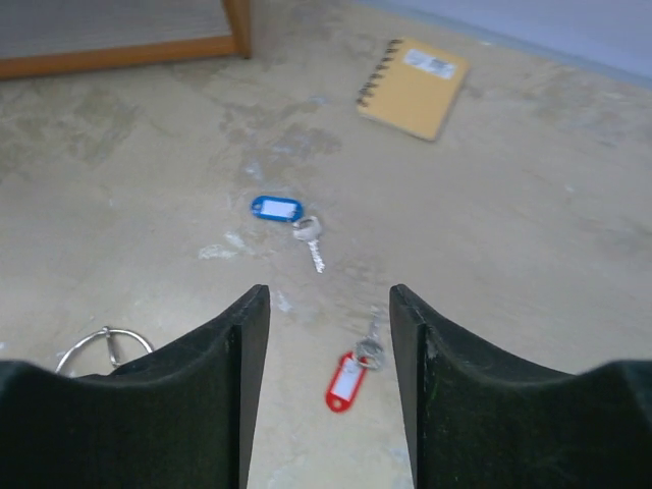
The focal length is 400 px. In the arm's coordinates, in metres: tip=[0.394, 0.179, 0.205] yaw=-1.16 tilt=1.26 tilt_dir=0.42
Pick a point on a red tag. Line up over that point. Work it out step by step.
Red tag: at (349, 374)
Going straight down, the gripper lands at: (341, 354)
Offset right in the picture ≈ 0.007 m
Offset up in the picture ≈ -0.016 m
Picture right, in the arm's axes = (cos(yaw), sin(yaw)) = (cos(-1.16), sin(-1.16)) = (0.399, -0.917)
Picture up, in the arm's axes = (-sin(yaw), cos(yaw)) = (0.917, 0.399)
Move = offset right * picture right + offset up * picture up = 0.007 * (0.399, -0.917) + (-0.016) * (0.917, 0.399) = (-0.012, -0.013) m
Goal = tip + move = (0.394, 0.179) + (-0.012, -0.013) = (0.382, 0.166) m
Distance to move = sqrt((-0.012)^2 + (-0.013)^2) = 0.018 m
Lined up already (within 0.02 m)? 0.018 < 0.02, so yes
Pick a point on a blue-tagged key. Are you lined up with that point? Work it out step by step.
Blue-tagged key: at (283, 209)
Going straight down, the gripper lands at: (341, 354)
Offset right in the picture ≈ -0.051 m
Offset up in the picture ≈ 0.129 m
Picture right, in the arm's axes = (cos(yaw), sin(yaw)) = (cos(-1.16), sin(-1.16)) = (0.399, -0.917)
Picture up, in the arm's axes = (-sin(yaw), cos(yaw)) = (0.917, 0.399)
Move = offset right * picture right + offset up * picture up = -0.051 * (0.399, -0.917) + 0.129 * (0.917, 0.399) = (0.098, 0.098) m
Goal = tip + move = (0.394, 0.179) + (0.098, 0.098) = (0.492, 0.277) m
Distance to move = sqrt(0.098^2 + 0.098^2) = 0.139 m
Lined up (within 0.02 m)? 0.139 >= 0.02, so no
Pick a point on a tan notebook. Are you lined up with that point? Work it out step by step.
Tan notebook: at (411, 91)
Going straight down, the gripper lands at: (341, 354)
Offset right in the picture ≈ 0.074 m
Offset up in the picture ≈ 0.252 m
Picture right, in the arm's axes = (cos(yaw), sin(yaw)) = (cos(-1.16), sin(-1.16)) = (0.399, -0.917)
Picture up, in the arm's axes = (-sin(yaw), cos(yaw)) = (0.917, 0.399)
Move = offset right * picture right + offset up * picture up = 0.074 * (0.399, -0.917) + 0.252 * (0.917, 0.399) = (0.261, 0.033) m
Goal = tip + move = (0.394, 0.179) + (0.261, 0.033) = (0.655, 0.212) m
Distance to move = sqrt(0.261^2 + 0.033^2) = 0.263 m
Lined up (within 0.02 m)? 0.263 >= 0.02, so no
